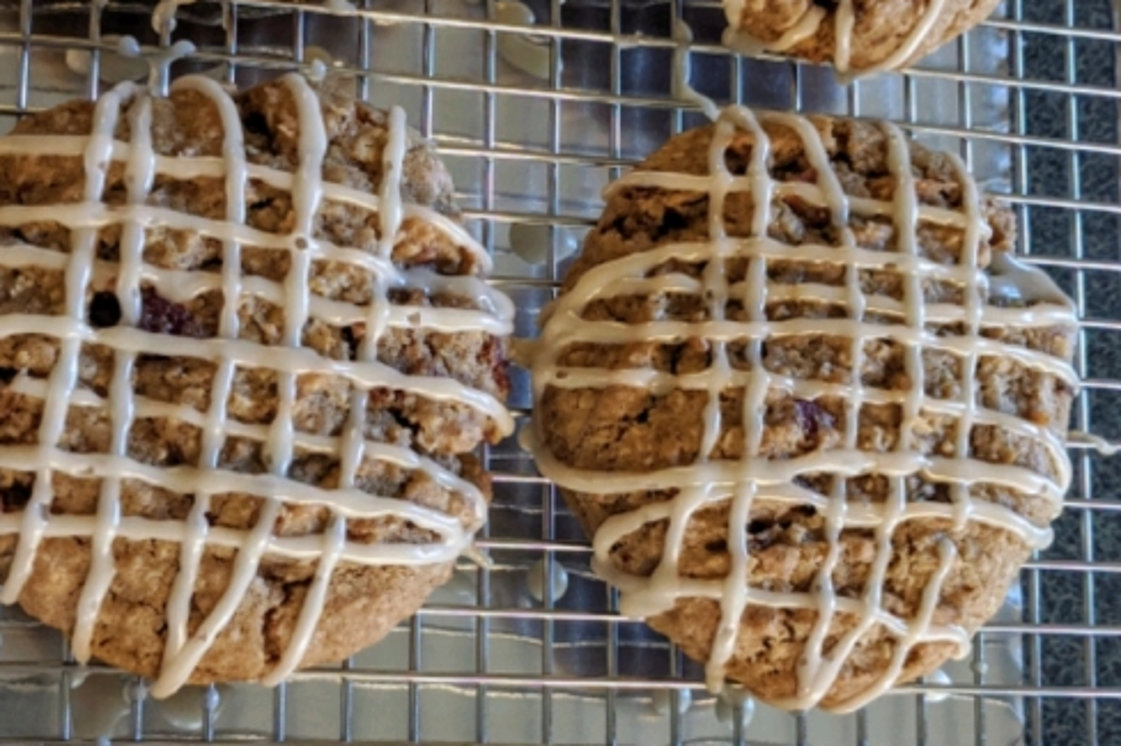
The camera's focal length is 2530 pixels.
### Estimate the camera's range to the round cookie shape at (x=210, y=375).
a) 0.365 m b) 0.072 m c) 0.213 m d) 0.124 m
a

